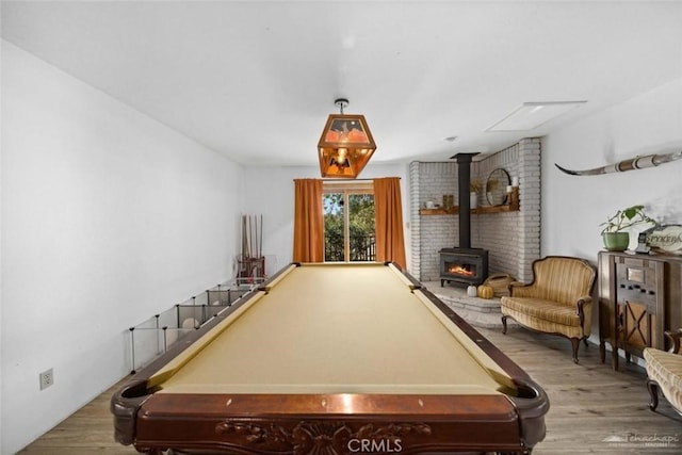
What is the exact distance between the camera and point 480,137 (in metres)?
3.93

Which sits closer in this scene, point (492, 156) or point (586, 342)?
point (586, 342)

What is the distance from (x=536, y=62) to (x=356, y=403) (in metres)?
2.31

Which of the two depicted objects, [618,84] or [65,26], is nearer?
[65,26]

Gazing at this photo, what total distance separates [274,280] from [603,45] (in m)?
2.80

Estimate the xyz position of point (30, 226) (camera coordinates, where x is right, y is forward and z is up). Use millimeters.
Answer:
(-1858, 1844, 6)

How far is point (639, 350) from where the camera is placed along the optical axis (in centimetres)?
242

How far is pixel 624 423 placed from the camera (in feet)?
6.46

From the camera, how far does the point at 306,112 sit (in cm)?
282

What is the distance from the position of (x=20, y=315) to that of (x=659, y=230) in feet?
14.5

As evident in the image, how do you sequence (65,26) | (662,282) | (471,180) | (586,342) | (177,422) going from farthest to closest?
(471,180) > (586,342) > (662,282) > (65,26) > (177,422)

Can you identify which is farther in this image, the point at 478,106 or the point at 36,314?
the point at 478,106

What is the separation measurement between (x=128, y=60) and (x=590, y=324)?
432 cm

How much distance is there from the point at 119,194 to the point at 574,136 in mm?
4566

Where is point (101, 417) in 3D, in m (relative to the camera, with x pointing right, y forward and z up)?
(-1.61, 2.08, -1.28)

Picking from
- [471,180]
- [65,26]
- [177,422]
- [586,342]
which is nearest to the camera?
[177,422]

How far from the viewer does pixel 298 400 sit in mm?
939

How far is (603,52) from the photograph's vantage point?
75.8 inches

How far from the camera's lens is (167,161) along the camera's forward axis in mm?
3254

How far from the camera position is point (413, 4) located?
146cm

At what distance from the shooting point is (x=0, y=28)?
5.31 ft

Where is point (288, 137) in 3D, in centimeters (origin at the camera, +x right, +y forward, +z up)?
(-63, 369, 107)

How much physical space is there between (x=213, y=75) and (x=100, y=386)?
2.46m
